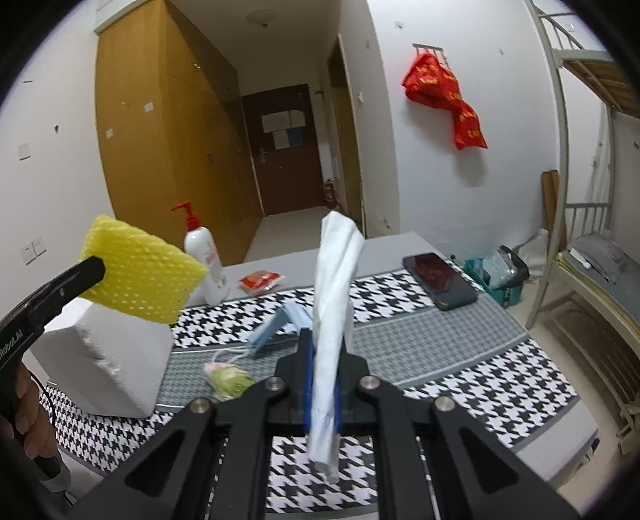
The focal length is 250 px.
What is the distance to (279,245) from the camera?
8.883 feet

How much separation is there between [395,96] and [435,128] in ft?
0.94

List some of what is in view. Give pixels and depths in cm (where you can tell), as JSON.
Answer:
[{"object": "blue face mask", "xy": [279, 324], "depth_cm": 30.8}, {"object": "white styrofoam box", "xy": [107, 360]}, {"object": "houndstooth-patterned tablecloth", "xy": [460, 384], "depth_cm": 22.2}, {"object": "twisted white tissue-like cloth", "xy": [334, 304], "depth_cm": 10.1}]

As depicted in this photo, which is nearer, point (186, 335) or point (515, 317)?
point (186, 335)

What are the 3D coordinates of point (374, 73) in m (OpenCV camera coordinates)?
(0.319, -1.175, 1.073)

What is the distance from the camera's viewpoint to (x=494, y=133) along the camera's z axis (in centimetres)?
110.2

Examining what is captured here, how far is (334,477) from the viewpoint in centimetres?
8.8

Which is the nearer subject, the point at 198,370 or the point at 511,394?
the point at 511,394

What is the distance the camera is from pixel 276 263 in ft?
1.83

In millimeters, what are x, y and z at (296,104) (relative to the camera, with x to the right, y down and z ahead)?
(-368, -2565, 3106)

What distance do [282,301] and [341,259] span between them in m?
0.32

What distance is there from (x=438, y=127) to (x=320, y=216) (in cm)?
245.5

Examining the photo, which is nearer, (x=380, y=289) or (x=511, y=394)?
(x=511, y=394)

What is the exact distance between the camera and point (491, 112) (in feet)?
3.38

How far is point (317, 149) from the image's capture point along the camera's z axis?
3492 millimetres

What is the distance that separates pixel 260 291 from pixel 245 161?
322.0 cm

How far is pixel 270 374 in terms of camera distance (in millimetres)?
285

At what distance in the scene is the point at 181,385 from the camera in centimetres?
27.6
